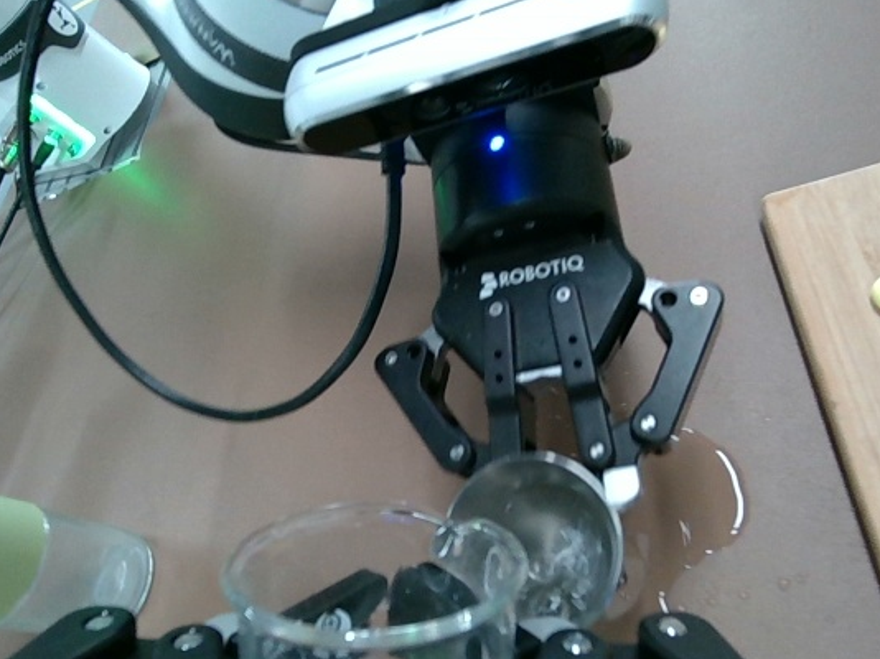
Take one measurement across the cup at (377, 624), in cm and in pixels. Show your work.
Actual size ≈ 4.4 cm
Opposite edges: (239, 624), (514, 624)
Apparent size = 514 - 239 = 275 px
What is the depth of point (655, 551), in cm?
31.3
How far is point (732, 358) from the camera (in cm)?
33.9
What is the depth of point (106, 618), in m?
0.104
